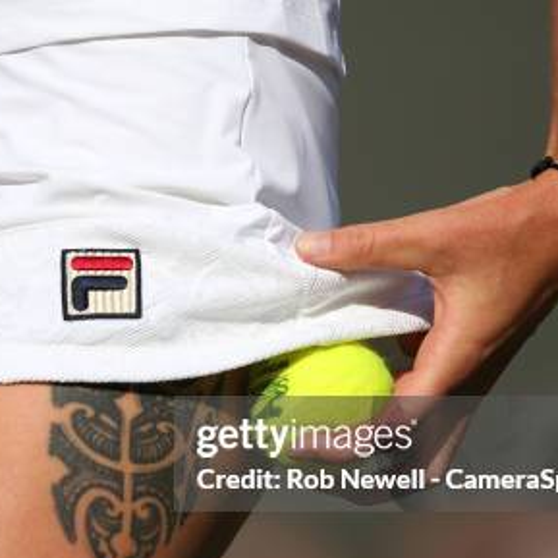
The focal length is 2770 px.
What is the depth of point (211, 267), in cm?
128.2
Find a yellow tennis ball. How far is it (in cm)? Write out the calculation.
Location: (321, 387)
Edge pixels: (253, 400), (390, 377)
Size in pixels = √((390 − 253)² + (400 − 377)²) = 139 px
Actual size ≈ 6.6 cm
Depth = focal length × actual size ÷ size in pixels = 2770 × 6.6 ÷ 139 = 131.5 cm
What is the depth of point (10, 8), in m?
1.320
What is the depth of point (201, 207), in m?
1.290
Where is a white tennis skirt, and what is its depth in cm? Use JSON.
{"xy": [0, 238], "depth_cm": 129.0}
